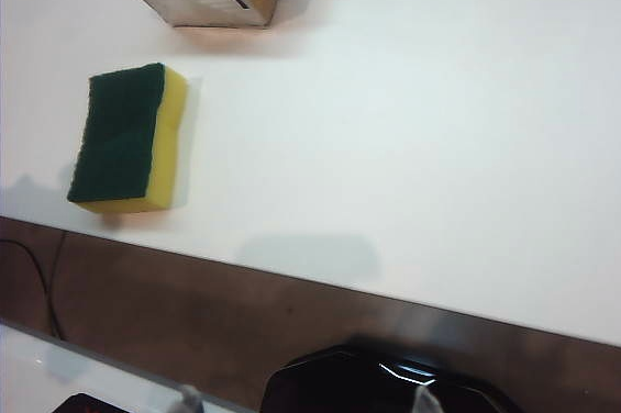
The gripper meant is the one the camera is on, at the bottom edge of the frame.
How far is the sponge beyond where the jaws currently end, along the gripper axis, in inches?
Close to 9.9 in.
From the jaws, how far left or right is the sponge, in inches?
My estimate is 6.2 in to the left.
